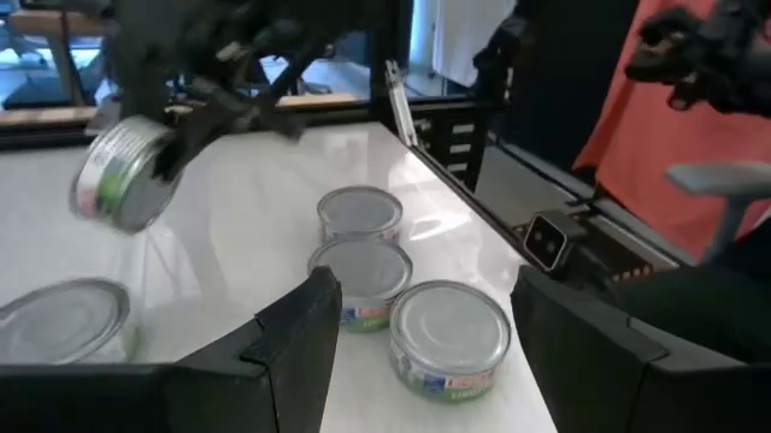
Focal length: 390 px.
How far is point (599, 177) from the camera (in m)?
2.128
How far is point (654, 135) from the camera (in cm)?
178.5
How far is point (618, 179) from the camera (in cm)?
203.5
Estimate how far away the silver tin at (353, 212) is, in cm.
38.5
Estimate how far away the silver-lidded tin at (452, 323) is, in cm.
29.0
